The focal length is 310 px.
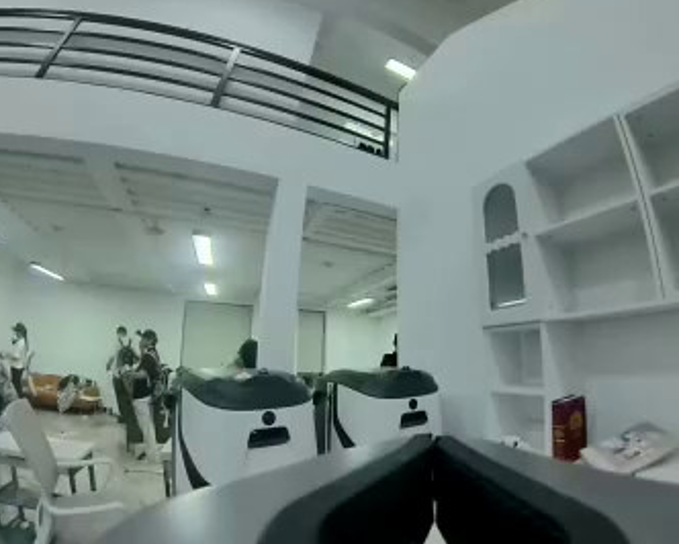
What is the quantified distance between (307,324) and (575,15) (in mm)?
5847

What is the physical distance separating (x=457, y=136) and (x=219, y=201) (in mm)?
2499

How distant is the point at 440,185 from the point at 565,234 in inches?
49.06

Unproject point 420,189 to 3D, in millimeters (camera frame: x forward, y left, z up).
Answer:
(2349, -615, 665)

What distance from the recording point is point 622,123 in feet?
2.19

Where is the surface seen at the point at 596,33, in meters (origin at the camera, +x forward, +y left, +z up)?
(0.952, -1.149, 1.225)

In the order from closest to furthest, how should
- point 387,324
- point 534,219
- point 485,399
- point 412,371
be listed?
point 534,219, point 485,399, point 412,371, point 387,324

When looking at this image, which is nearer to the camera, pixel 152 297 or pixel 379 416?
pixel 379 416

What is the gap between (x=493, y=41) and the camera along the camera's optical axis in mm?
1703

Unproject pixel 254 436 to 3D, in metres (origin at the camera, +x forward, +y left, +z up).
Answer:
(1.138, 0.350, -0.620)

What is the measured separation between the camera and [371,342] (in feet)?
19.34

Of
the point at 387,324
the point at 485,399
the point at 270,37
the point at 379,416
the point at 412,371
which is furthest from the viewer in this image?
the point at 387,324

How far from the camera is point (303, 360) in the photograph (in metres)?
5.90

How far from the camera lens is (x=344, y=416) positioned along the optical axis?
146.2 centimetres

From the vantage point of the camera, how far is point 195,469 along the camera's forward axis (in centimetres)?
106.7

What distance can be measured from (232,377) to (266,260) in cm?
109.2

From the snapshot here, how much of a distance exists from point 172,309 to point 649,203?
6982 millimetres

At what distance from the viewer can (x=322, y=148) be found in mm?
2495

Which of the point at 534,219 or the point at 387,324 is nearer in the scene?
the point at 534,219

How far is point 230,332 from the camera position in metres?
6.30

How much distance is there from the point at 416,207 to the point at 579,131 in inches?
61.56

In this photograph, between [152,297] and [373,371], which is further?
[152,297]

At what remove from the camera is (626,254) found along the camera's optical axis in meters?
0.80
